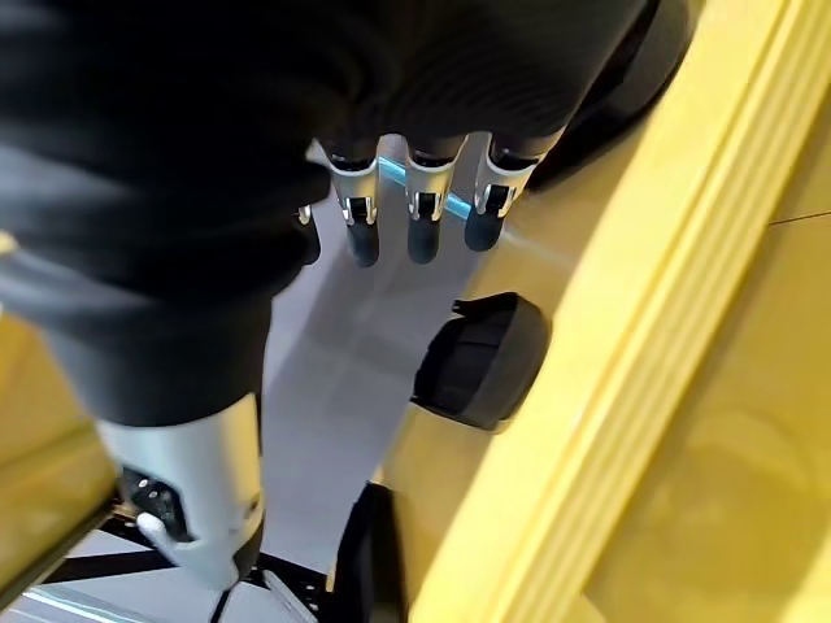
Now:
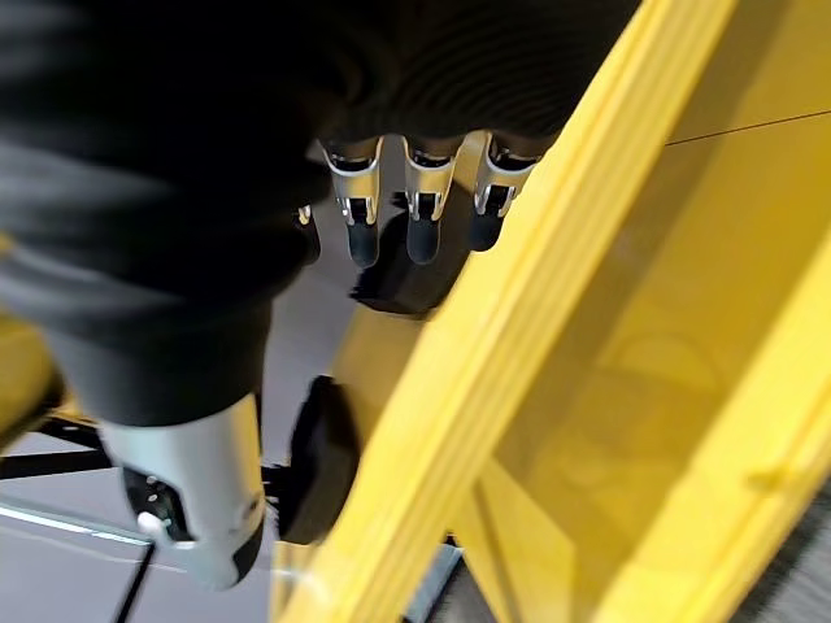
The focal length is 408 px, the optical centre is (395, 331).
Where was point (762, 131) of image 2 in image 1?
[830, 223]
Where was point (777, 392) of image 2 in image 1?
out of view
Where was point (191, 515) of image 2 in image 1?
on the gripper
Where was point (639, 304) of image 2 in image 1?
[719, 401]
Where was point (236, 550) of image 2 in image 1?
on the gripper
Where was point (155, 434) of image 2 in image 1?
on the gripper
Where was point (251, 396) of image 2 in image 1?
on the gripper
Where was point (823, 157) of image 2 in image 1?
out of view
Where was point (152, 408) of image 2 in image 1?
on the gripper
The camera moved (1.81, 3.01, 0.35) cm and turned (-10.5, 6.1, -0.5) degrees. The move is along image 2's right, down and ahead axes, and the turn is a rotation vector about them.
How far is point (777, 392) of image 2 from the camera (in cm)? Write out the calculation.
In image 1: out of view, so can't triangulate
Estimated depth: about 41.1 cm
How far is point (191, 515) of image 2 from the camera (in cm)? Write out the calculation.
In image 1: it moves with the camera, so can't triangulate
Estimated depth: about 7.7 cm
